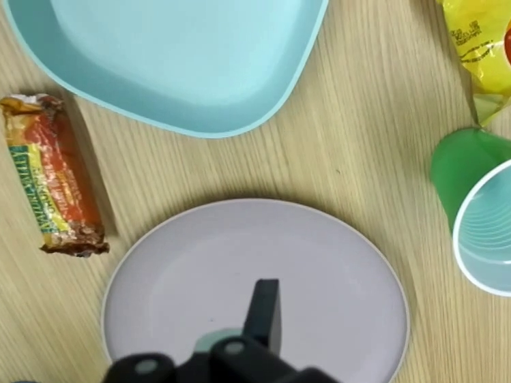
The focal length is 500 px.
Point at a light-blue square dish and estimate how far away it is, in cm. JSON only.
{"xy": [190, 63], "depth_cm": 34.6}
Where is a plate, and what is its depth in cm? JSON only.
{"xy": [239, 240], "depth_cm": 40.6}
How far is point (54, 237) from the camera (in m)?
0.369
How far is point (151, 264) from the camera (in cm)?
40.7
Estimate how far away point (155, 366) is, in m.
0.107
